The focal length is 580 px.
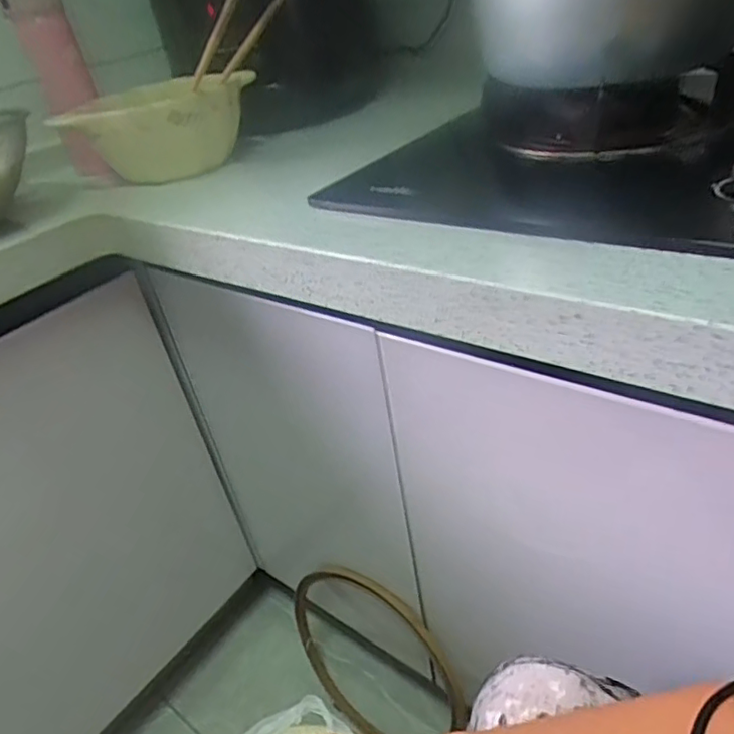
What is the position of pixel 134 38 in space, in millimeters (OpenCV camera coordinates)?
(-386, -545, 967)

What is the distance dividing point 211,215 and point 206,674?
30.95 inches

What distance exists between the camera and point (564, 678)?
1.338 ft

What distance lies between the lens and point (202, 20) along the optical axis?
69.6 cm

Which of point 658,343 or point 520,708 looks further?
point 520,708

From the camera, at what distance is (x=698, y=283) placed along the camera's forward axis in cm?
31.5

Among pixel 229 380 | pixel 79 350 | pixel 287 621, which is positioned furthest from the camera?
pixel 287 621

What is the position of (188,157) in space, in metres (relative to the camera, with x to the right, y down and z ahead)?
(-0.195, -0.229, 0.637)

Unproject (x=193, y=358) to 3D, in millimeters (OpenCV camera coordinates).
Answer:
(-221, -11, 741)

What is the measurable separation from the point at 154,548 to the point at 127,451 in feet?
0.589

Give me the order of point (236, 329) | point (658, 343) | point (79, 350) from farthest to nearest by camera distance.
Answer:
point (79, 350) → point (236, 329) → point (658, 343)

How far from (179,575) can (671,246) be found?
37.69 inches

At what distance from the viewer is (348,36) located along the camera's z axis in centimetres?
77.3

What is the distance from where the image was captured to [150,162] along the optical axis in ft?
2.048

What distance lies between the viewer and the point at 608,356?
325 millimetres

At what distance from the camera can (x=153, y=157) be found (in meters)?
0.621

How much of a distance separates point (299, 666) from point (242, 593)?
0.595 feet

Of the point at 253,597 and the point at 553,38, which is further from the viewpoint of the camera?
the point at 253,597

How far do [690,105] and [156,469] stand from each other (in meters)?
0.900

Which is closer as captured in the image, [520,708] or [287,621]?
[520,708]

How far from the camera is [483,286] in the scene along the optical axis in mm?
352

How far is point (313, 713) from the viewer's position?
2.094 feet

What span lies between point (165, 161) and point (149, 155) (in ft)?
0.060
